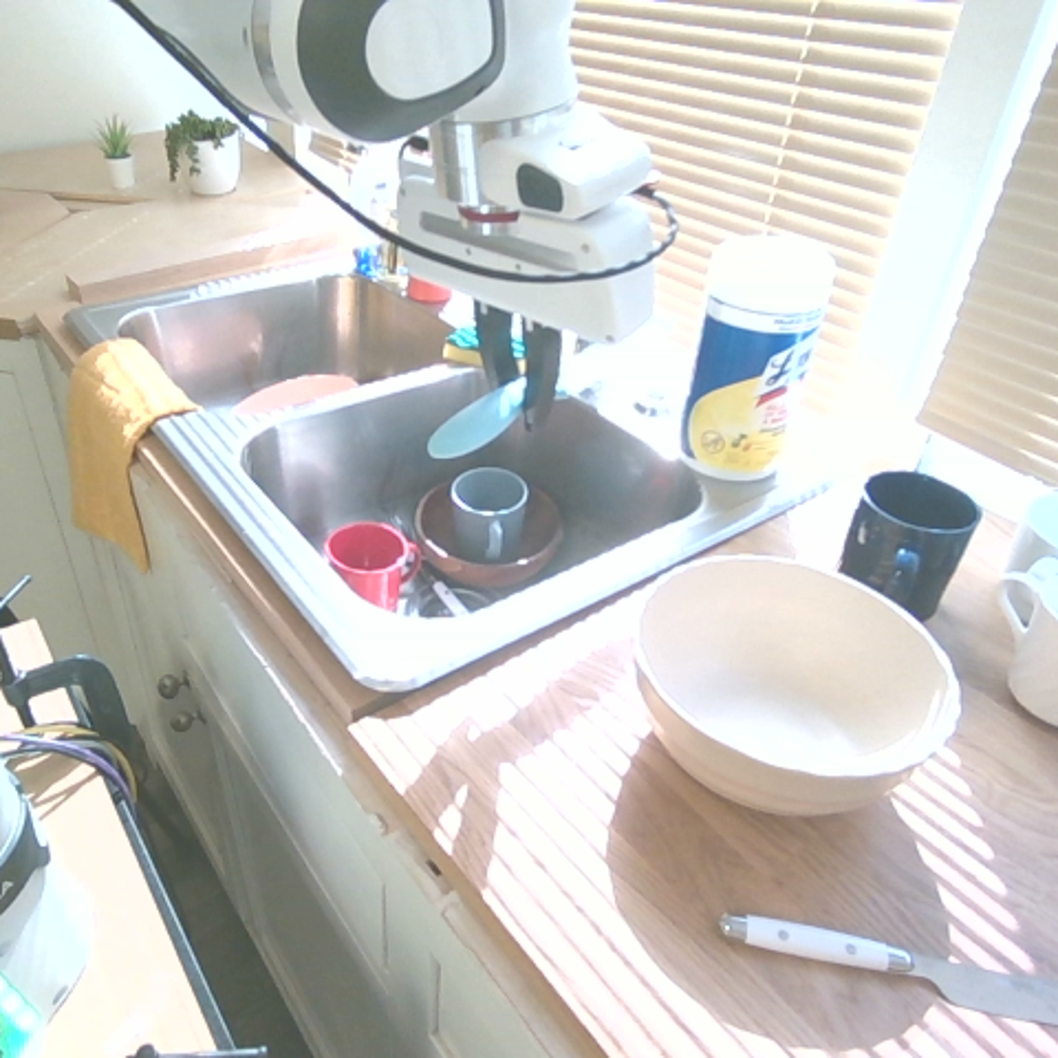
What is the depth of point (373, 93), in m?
0.406
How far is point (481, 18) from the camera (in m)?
0.413
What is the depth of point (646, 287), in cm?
50.8
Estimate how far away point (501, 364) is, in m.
0.618
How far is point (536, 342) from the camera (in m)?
0.577
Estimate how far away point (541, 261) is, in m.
0.525
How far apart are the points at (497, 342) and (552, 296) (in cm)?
8.1
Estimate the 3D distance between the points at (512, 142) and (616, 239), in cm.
7.8
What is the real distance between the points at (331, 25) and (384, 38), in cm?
2.4
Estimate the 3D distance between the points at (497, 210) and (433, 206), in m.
0.070
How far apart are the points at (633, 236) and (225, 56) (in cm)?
24.0
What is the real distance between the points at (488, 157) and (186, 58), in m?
0.177
